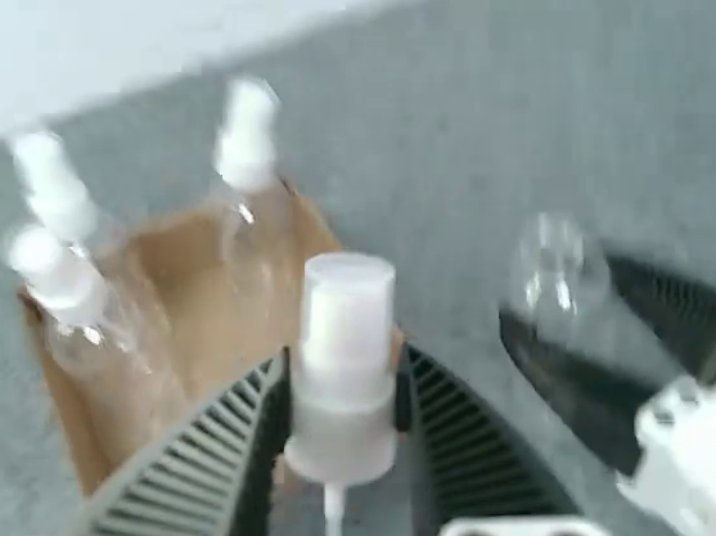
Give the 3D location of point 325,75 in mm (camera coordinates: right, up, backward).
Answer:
(-24, 143, -437)

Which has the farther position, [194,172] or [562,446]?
[194,172]

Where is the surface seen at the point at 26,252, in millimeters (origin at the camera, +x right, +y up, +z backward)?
(-114, 5, -203)

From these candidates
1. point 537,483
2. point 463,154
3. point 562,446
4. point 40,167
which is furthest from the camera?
point 463,154

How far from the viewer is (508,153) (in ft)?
1.28

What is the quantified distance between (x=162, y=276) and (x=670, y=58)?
0.41m

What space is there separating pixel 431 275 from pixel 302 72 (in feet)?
0.67

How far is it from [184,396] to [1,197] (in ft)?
0.60

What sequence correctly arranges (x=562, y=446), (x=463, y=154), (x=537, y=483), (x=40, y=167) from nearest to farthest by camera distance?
1. (x=537, y=483)
2. (x=40, y=167)
3. (x=562, y=446)
4. (x=463, y=154)

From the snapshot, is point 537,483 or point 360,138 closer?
point 537,483

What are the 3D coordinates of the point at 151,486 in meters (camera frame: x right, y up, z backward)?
(-0.030, -0.032, -0.085)

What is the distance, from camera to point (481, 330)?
308 mm

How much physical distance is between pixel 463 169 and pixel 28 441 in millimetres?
292

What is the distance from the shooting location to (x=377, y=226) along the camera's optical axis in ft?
1.16

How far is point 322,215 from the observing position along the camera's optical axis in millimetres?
362

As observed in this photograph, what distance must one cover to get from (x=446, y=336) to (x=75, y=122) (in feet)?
1.09

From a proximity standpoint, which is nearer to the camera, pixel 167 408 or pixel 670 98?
pixel 167 408

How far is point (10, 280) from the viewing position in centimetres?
33.4

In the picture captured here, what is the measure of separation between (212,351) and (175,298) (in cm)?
3.9

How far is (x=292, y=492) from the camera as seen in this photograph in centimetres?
27.2

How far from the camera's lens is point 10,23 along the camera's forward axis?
41.2 cm

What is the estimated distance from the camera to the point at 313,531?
263 millimetres

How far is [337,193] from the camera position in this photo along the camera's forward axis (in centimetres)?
37.2
